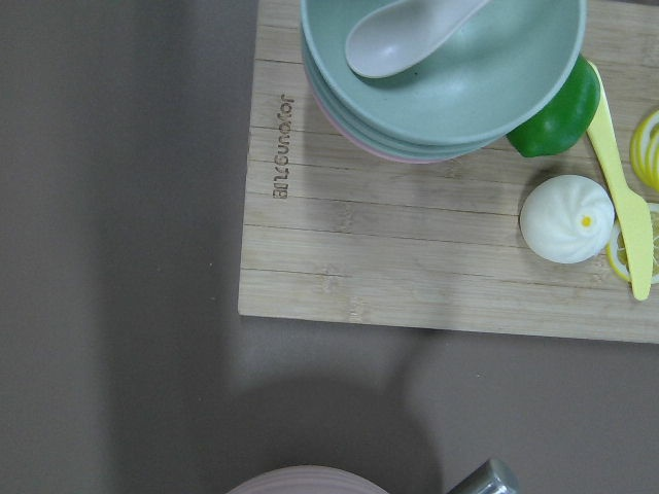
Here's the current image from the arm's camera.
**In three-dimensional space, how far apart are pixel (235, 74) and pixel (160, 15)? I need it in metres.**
0.065 m

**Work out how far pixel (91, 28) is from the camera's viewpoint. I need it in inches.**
13.0 in

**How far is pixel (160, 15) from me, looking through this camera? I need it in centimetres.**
33.0 cm

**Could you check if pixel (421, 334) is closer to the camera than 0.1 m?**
No

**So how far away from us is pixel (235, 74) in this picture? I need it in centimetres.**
33.5 cm

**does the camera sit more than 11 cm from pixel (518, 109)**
Yes

